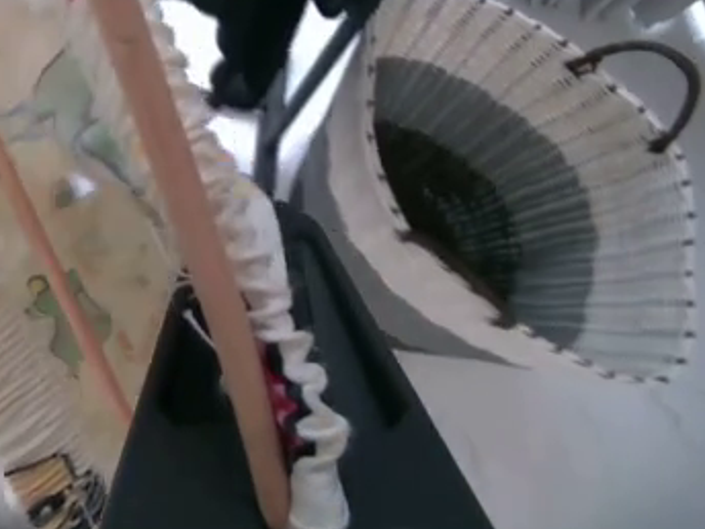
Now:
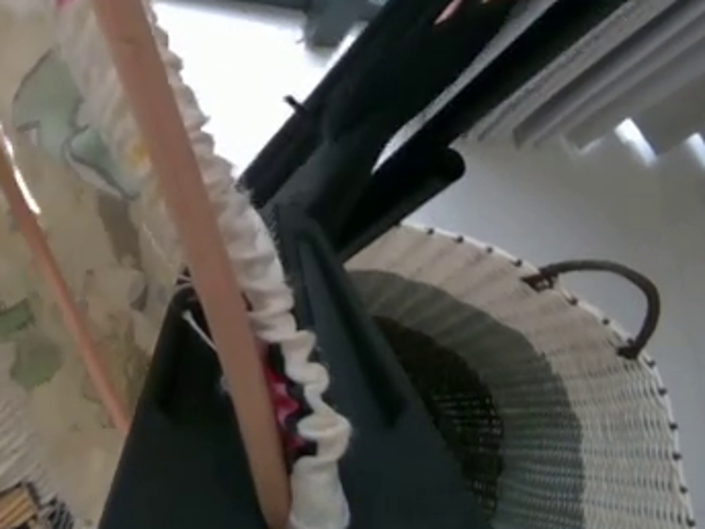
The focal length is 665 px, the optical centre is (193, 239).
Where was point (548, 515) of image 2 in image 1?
[550, 321]
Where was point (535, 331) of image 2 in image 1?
[568, 135]
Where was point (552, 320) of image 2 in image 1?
[587, 116]
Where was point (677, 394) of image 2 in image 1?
[699, 277]
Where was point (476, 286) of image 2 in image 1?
[519, 77]
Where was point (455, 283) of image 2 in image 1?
[499, 76]
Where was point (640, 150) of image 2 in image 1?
out of view
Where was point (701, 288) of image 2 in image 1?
out of view
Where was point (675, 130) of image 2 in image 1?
out of view
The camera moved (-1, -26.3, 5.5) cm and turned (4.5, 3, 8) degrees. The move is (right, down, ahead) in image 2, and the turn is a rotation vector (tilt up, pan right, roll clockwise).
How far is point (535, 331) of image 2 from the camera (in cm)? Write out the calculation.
Same point in image 1: (568, 135)
Lens distortion: small
Without the rotation = (568, 135) rotated by (-4.5, -3, -8) degrees = (506, 143)
Parallax in y = 143 - 331 = -188 px
Pixels from centre = 143 - 239 = -96 px
Depth = (focal length · move down - pixels from centre · move ahead) / parallax = (665 · (-26.3) - (-96) · 5.5) / (-188) = (-17489.5 - (-528)) / (-188) = -16961.5 / (-188) = 90.2 cm
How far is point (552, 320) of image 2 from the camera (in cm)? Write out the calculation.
Same point in image 1: (587, 116)
Lens distortion: small
Without the rotation = (587, 116) rotated by (-4.5, -3, -8) degrees = (520, 123)
Parallax in y = 123 - 320 = -197 px
Pixels from centre = 123 - 239 = -116 px
Depth = (focal length · move down - pixels from centre · move ahead) / parallax = (665 · (-26.3) - (-116) · 5.5) / (-197) = (-17489.5 - (-638)) / (-197) = -16851.5 / (-197) = 85.5 cm
